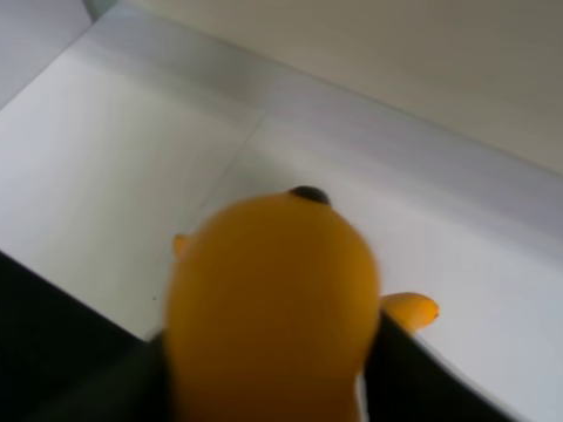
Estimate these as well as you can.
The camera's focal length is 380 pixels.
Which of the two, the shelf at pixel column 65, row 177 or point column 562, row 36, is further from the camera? The shelf at pixel column 65, row 177.
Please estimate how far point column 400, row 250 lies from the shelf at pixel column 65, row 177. 8.0 inches.
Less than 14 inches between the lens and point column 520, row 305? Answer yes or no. Yes.
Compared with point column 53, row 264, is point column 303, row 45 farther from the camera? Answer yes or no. Yes.
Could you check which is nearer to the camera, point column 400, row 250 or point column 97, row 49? Point column 400, row 250.
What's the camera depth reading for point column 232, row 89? 10.2 inches.
